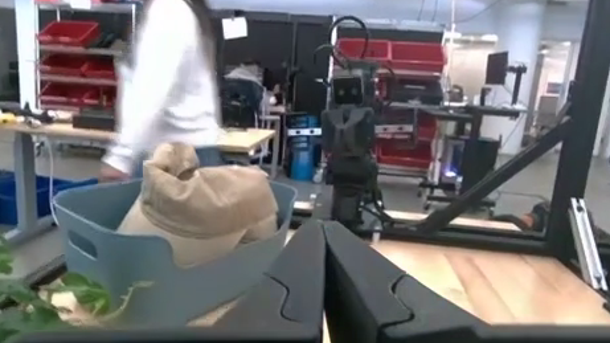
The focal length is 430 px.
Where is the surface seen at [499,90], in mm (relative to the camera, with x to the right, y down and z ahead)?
(1803, -751, 4057)

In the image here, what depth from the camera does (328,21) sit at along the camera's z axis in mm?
4816

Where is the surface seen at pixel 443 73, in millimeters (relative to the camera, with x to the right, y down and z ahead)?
(1445, -1023, 4538)

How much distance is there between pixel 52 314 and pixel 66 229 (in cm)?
16.6

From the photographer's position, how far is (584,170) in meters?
0.716

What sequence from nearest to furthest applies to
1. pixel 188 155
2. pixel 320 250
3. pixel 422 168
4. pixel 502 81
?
pixel 320 250, pixel 188 155, pixel 502 81, pixel 422 168

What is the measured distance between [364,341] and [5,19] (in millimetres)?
6107

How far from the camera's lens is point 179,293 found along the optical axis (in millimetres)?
426

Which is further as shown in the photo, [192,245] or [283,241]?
[283,241]

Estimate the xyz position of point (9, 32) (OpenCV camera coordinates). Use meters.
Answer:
(-3.447, -1.623, 4.785)

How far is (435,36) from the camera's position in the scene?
15.585 feet

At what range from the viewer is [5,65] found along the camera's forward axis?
4.792 metres

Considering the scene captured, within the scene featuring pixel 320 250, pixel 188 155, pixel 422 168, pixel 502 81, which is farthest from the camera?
pixel 422 168

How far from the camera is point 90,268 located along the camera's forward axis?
1.374ft

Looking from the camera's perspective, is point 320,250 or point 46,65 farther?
point 46,65

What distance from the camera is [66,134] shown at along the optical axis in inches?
84.92

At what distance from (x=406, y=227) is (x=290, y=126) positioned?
383.1 centimetres

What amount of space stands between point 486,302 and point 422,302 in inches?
22.38

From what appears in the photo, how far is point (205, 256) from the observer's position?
465mm

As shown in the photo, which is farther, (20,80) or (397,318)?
(20,80)

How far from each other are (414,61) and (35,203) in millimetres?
3833

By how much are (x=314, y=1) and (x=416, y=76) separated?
4.790 ft

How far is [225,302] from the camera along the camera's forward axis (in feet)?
1.625
